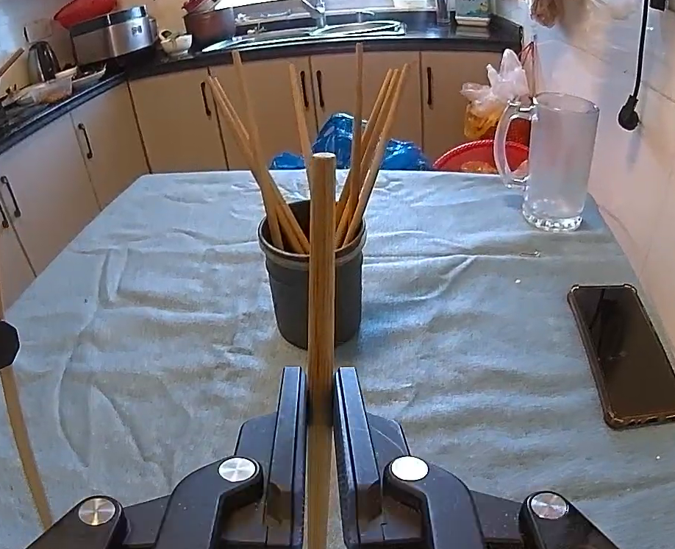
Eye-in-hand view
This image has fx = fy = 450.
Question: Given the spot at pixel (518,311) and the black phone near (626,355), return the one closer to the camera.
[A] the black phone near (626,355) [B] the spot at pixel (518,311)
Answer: A

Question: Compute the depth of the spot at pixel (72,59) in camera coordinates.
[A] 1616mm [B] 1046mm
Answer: A

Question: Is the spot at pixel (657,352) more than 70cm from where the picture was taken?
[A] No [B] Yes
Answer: A

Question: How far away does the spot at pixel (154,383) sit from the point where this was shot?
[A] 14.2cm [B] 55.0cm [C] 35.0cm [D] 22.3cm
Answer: C

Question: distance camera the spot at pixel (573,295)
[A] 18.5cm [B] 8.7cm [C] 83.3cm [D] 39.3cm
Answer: D

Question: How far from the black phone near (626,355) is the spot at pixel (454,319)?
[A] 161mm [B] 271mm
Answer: A

